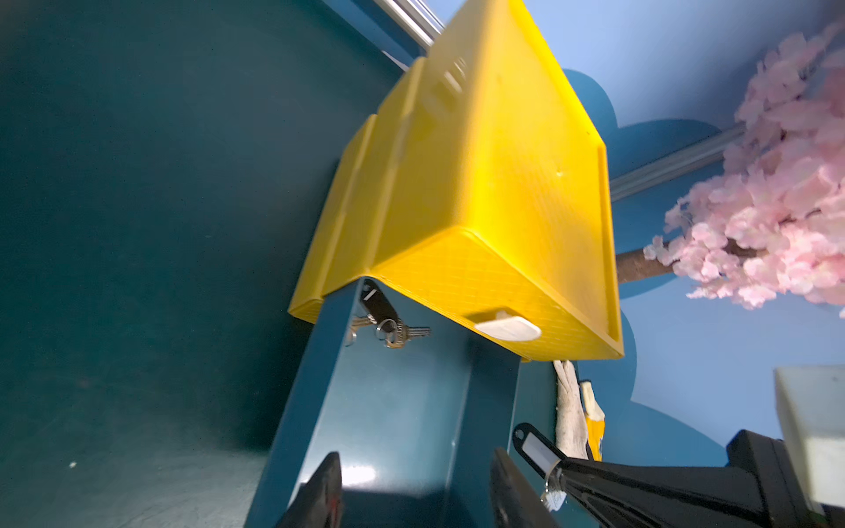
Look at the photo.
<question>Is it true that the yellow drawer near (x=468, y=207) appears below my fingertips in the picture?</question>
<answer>no</answer>
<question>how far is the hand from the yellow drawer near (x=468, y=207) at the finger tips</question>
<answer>89 millimeters</answer>
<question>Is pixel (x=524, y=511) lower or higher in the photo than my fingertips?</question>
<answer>lower</answer>
